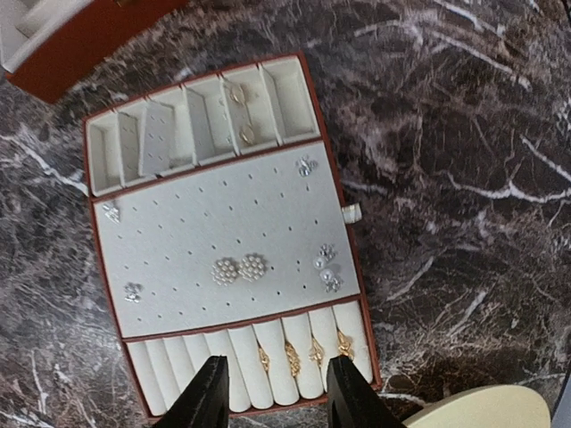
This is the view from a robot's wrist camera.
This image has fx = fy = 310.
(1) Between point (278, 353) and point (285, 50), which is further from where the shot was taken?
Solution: Point (285, 50)
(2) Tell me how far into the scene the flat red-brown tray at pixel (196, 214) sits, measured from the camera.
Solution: 168 millimetres
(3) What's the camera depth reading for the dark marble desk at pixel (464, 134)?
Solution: 188 millimetres
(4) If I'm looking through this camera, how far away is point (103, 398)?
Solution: 186 millimetres
